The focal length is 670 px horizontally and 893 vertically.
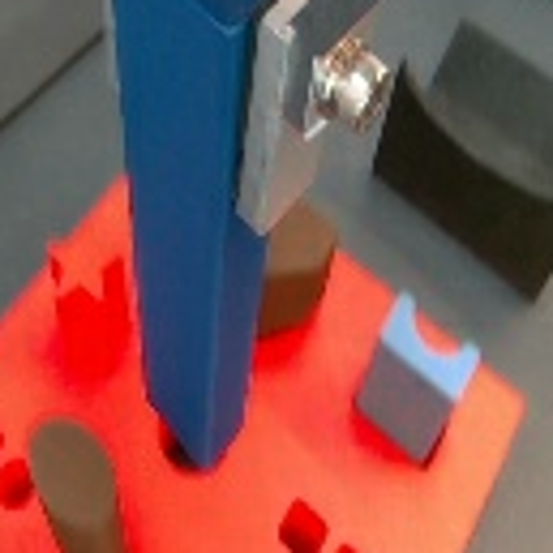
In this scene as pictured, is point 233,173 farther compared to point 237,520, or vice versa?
point 237,520

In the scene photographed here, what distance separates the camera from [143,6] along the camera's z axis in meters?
0.130

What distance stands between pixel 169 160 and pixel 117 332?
19.1 centimetres

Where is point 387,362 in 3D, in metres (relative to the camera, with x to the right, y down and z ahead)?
(0.048, 0.028, 0.310)

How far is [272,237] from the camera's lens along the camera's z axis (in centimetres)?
32.1

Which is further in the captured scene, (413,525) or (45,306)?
(45,306)

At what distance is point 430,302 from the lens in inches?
17.26

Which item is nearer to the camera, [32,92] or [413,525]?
[413,525]

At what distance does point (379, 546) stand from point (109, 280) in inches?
6.05

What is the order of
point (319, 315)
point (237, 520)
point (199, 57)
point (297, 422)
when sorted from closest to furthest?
point (199, 57), point (237, 520), point (297, 422), point (319, 315)

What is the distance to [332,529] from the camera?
31.8 centimetres

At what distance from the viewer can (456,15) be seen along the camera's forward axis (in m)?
0.556

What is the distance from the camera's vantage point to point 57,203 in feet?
1.435

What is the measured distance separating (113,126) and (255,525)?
0.827 ft

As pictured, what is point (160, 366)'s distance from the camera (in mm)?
218

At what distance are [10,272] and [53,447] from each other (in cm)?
22.4

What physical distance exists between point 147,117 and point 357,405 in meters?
0.219

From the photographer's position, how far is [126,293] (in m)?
0.354

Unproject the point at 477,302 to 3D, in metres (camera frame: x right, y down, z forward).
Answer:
(0.123, 0.012, 0.443)

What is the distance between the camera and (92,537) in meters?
0.210

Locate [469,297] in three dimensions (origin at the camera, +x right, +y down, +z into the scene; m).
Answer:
(0.118, 0.010, 0.443)

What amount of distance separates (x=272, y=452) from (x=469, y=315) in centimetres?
16.7

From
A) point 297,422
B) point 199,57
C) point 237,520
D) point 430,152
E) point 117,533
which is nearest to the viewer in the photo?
point 199,57
